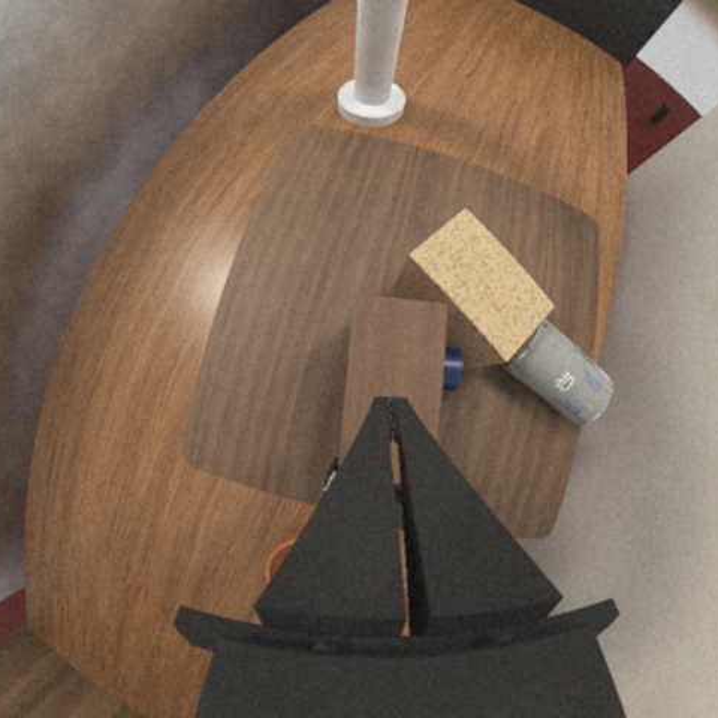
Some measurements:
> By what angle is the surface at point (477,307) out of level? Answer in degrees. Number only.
0
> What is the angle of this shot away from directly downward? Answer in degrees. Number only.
5
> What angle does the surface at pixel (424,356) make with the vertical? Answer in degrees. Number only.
90
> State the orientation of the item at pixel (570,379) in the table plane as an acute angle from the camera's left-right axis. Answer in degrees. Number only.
34
